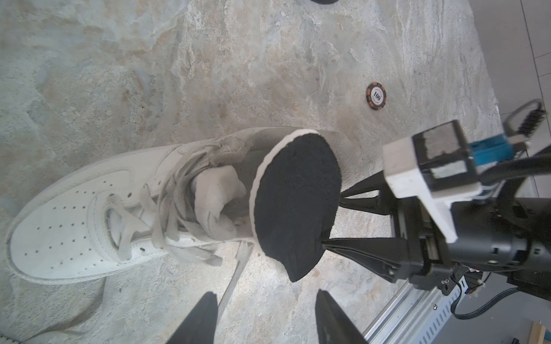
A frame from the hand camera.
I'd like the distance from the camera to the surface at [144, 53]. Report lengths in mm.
207 millimetres
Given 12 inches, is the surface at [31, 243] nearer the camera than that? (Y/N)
Y
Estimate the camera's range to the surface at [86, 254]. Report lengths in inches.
5.4 inches
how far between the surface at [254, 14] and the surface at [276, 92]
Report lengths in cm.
8.9 centimetres
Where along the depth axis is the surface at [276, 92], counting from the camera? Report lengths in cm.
26.8 centimetres
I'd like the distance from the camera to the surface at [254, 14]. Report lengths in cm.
25.8 centimetres
